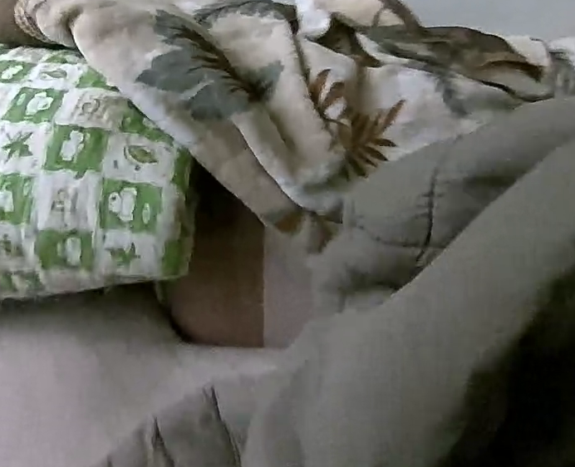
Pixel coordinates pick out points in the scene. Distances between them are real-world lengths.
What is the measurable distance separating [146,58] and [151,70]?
1.2 centimetres

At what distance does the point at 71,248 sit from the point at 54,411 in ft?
0.418

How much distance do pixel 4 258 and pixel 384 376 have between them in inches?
14.26

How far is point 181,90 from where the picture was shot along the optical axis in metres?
0.382

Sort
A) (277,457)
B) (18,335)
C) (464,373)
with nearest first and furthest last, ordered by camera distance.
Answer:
(464,373) < (277,457) < (18,335)

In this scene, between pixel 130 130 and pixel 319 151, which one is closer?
pixel 130 130

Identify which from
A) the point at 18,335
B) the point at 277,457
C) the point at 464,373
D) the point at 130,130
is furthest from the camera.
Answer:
the point at 18,335

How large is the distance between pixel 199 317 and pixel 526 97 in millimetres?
454

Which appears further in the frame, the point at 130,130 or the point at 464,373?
the point at 130,130

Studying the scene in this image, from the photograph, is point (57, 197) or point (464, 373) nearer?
point (464, 373)

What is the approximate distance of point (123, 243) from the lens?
0.360 meters

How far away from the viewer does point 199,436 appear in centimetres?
26.1

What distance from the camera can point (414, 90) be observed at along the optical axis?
52.2 cm

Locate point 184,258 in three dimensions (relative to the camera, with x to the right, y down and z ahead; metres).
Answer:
(-0.080, 0.017, 0.393)

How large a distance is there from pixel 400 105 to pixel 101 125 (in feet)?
0.986

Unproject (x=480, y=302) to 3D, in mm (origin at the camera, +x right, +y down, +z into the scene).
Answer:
(28, 9, 70)

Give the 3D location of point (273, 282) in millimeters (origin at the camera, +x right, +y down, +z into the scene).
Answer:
(-13, 46, 485)

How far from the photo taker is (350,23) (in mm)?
580

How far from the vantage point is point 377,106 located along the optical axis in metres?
0.514

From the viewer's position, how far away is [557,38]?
700 mm

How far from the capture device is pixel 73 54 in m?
0.404

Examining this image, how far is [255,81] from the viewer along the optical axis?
46.8cm

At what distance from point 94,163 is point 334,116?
0.218m
